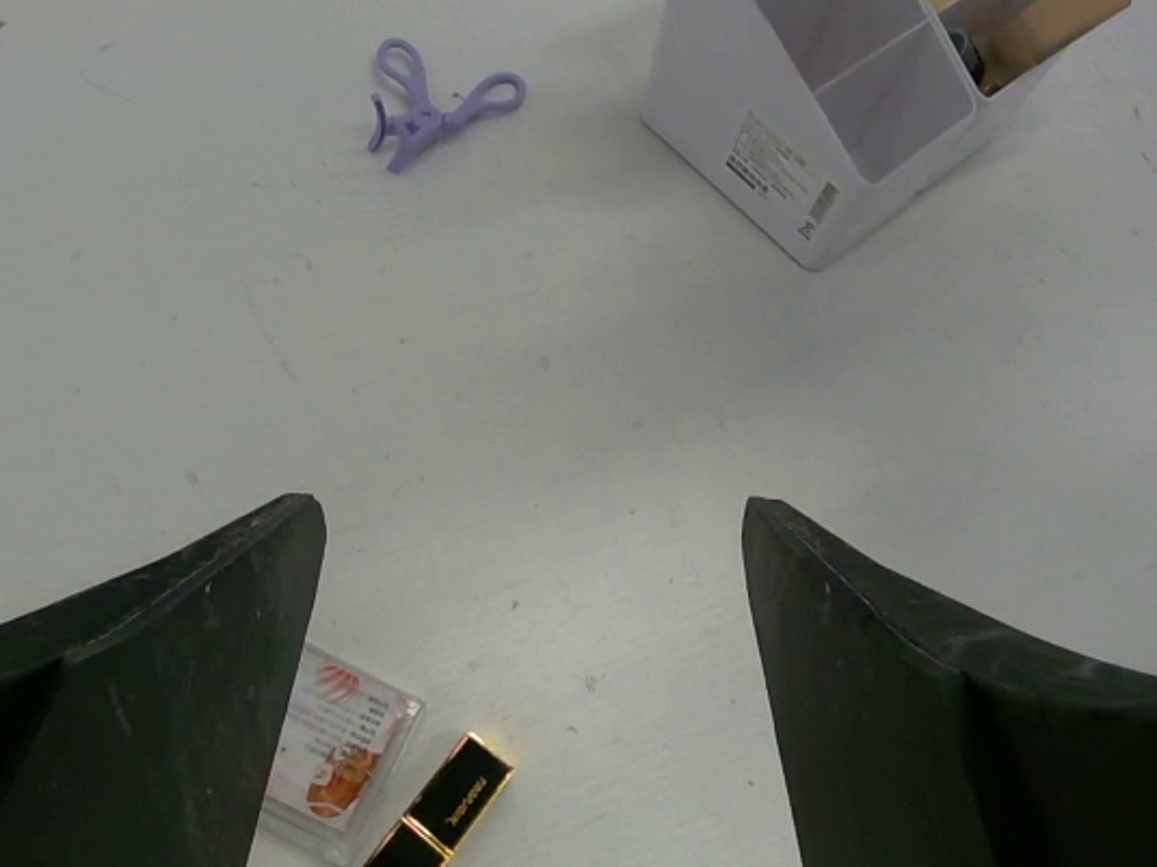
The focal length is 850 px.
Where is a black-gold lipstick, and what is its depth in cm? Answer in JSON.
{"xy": [424, 839], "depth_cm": 29.7}
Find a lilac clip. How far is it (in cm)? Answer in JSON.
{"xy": [424, 122], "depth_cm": 45.1}
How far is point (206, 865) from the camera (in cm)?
10.4
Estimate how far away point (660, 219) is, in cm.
46.1
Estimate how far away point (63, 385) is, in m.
0.378
